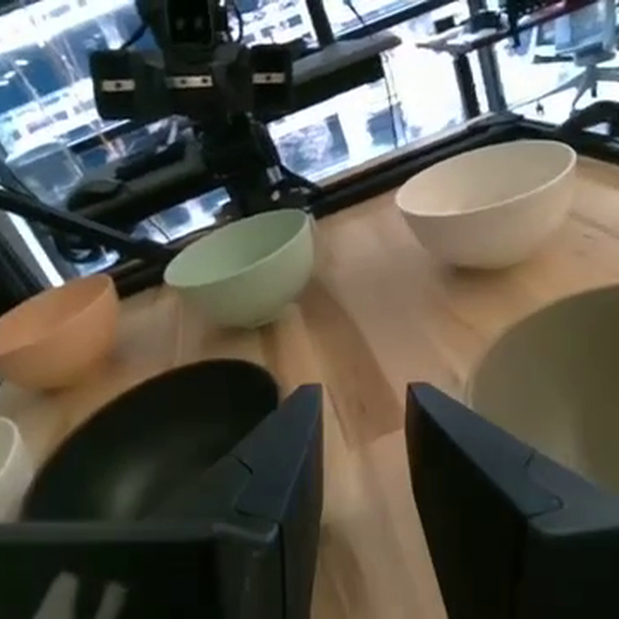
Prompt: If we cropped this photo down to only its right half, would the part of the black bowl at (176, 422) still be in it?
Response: no

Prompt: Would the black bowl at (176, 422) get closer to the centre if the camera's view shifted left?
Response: yes

